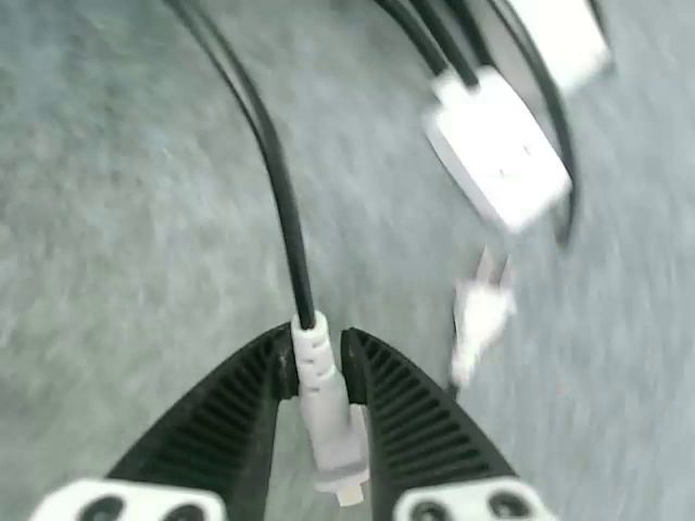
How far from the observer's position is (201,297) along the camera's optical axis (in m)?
0.171

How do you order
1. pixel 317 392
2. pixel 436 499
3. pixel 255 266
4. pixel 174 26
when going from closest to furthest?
pixel 436 499 → pixel 317 392 → pixel 174 26 → pixel 255 266

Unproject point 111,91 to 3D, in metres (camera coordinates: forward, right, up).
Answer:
(0.147, -0.068, 0.049)

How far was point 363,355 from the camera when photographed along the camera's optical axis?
0.379 feet

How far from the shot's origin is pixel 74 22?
139 millimetres

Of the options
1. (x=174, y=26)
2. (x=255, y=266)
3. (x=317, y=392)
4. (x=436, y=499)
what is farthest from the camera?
(x=255, y=266)

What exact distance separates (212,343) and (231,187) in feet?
0.183

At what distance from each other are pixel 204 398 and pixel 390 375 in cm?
3.9

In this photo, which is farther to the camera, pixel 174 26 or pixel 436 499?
pixel 174 26

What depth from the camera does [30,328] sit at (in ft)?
0.469

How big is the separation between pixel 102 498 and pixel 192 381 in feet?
0.341

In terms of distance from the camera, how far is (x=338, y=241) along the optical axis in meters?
0.193

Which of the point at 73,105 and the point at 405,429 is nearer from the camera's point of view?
the point at 405,429

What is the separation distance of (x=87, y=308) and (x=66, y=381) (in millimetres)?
23

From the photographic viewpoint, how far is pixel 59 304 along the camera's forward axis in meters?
0.146

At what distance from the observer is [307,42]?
0.179 meters

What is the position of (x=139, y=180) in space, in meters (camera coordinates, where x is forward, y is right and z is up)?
(0.155, -0.063, 0.023)

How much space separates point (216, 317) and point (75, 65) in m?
0.089

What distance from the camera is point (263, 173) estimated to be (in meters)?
0.179

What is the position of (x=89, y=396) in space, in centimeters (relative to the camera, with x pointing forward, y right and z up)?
(15.5, -7.9, -4.4)

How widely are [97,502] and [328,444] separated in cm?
6.7

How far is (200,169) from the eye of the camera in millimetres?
166

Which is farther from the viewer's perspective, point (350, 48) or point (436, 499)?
point (350, 48)
